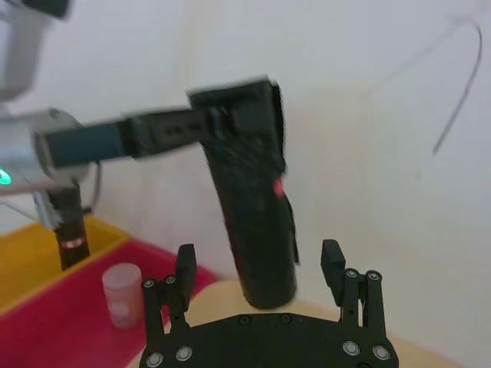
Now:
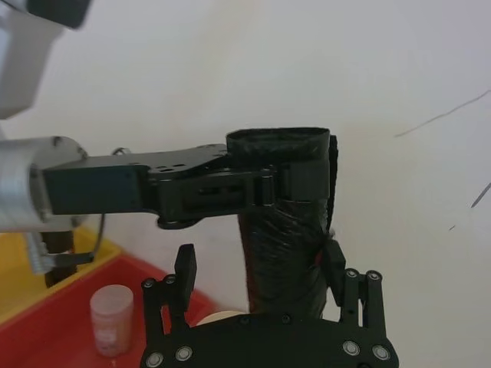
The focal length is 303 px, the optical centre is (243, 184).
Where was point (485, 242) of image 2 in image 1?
[448, 186]
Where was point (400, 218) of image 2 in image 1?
[372, 173]
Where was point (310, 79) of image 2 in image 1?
[280, 55]
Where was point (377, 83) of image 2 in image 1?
[339, 51]
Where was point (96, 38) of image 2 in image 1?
[90, 40]
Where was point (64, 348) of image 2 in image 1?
[83, 324]
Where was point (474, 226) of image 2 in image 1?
[437, 172]
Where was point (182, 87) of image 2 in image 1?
[170, 76]
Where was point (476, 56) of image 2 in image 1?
[419, 17]
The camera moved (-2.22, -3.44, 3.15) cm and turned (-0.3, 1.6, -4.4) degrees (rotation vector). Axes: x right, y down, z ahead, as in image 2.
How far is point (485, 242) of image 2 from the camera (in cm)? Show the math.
In image 1: (448, 186)
Lens distortion: small
With the camera's turn undone = (448, 186) rotated by (0.3, -1.6, 4.4) degrees = (435, 200)
Disparity in x = 435 - 485 = -50 px
Pixels from centre = 435 - 243 = 192 px
Depth = (focal length · move right - pixels from centre · move ahead) / disparity = (303 · (-2.22) - 192 · 3.15) / (-50) = (-672.66 - 604.8) / (-50) = -1277.46 / (-50) = 25.5 cm
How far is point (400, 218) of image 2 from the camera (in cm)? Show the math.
In image 1: (372, 173)
Lens distortion: small
With the camera's turn undone = (372, 173) rotated by (0.3, -1.6, 4.4) degrees = (363, 181)
Disparity in x = 363 - 400 = -37 px
Pixels from centre = 363 - 243 = 120 px
Depth = (focal length · move right - pixels from centre · move ahead) / disparity = (303 · (-2.22) - 120 · 3.15) / (-37) = (-672.66 - 378) / (-37) = -1050.66 / (-37) = 28.4 cm
